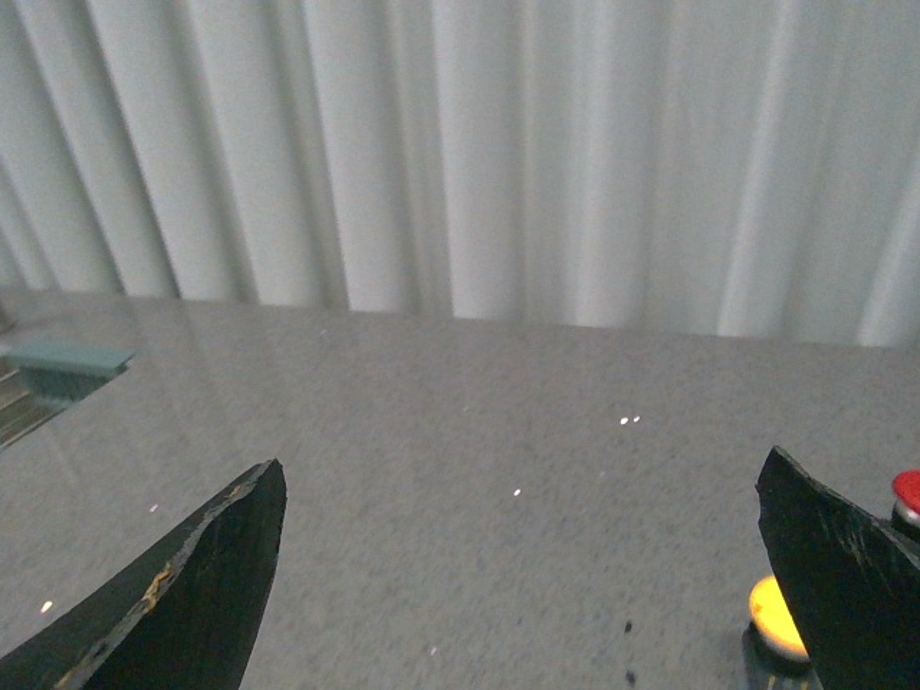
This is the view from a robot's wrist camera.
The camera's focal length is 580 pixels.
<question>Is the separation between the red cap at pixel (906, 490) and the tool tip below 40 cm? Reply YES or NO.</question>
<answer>YES</answer>
